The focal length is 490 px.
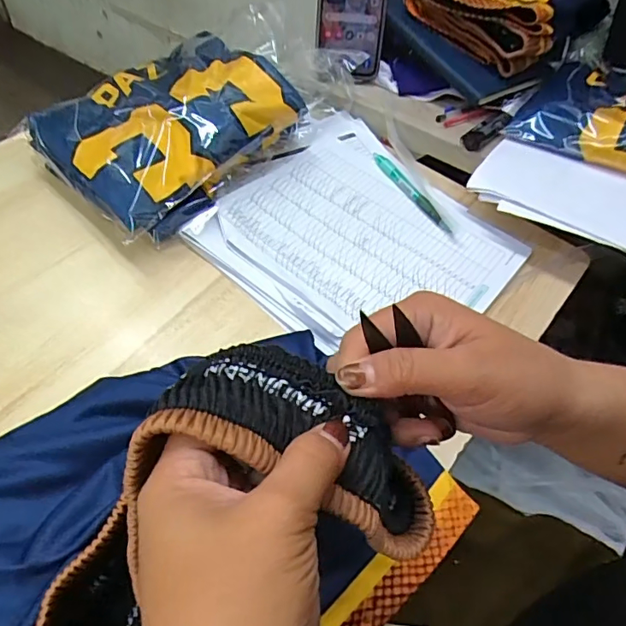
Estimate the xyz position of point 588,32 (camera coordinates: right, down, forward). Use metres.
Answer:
(0.361, -0.368, 0.646)

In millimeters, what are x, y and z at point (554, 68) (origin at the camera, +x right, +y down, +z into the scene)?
(313, -316, 638)

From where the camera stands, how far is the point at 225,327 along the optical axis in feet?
1.48

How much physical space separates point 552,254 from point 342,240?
0.23 meters

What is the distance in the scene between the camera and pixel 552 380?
0.704 feet

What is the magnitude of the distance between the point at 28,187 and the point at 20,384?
0.24 meters

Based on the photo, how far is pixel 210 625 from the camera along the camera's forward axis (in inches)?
5.26

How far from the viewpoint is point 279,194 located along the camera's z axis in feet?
1.78

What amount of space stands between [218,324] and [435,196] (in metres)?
0.29

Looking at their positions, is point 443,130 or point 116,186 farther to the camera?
point 443,130

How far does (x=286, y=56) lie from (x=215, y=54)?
0.296ft

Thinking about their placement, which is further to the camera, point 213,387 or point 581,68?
point 581,68

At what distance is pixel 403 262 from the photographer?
502 millimetres

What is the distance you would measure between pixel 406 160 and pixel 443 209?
0.09 meters

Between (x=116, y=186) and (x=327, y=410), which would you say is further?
(x=116, y=186)

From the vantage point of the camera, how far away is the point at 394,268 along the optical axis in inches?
19.50

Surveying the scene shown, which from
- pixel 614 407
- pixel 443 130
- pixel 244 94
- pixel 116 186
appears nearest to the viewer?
pixel 614 407

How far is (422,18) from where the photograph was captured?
1.982 ft

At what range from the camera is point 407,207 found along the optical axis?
1.807 ft

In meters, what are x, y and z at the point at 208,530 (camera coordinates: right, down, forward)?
(-0.032, 0.067, 0.152)

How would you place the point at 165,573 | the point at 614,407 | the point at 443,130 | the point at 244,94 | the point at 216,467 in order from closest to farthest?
1. the point at 165,573
2. the point at 216,467
3. the point at 614,407
4. the point at 244,94
5. the point at 443,130

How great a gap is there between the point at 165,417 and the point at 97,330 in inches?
11.38

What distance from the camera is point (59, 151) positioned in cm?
49.6
